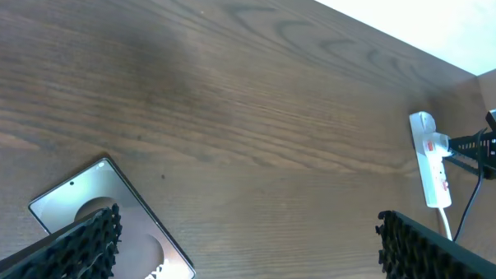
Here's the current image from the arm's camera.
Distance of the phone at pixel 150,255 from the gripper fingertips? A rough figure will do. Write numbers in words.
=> nine inches
